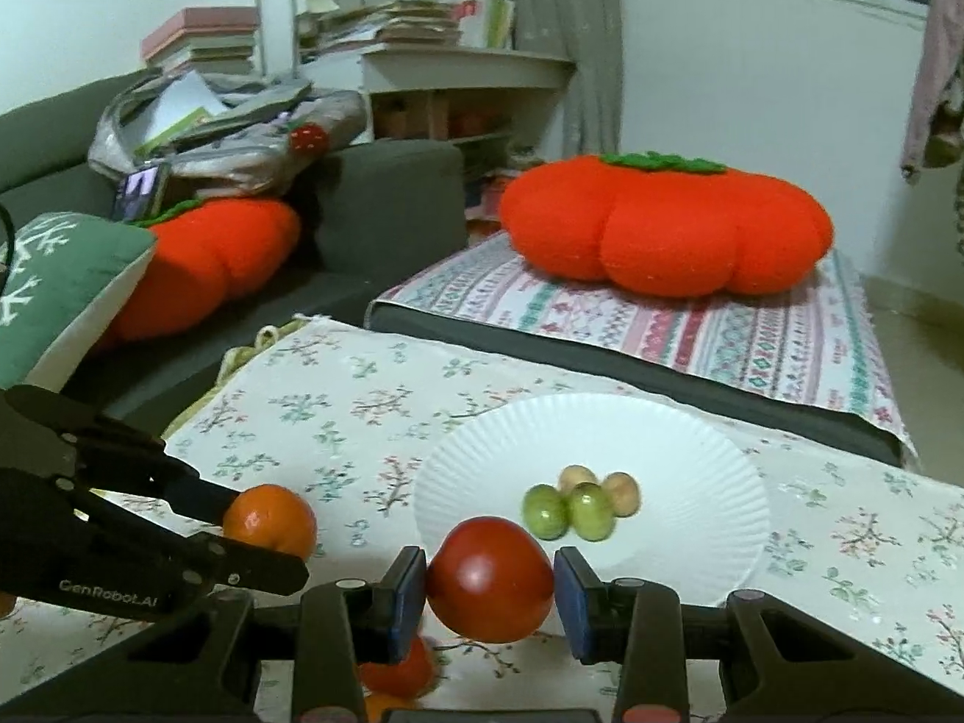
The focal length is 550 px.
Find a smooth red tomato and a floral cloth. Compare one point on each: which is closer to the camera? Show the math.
Smooth red tomato: pixel (491, 578), depth ≈ 13.8 cm
Floral cloth: pixel (944, 578), depth ≈ 27.2 cm
Compare the depths: 13.8 < 27.2
Answer: smooth red tomato
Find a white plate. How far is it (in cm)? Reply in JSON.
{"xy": [695, 535], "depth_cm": 30.4}
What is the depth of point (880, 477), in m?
0.357
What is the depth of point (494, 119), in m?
1.787
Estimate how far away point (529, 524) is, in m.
0.330
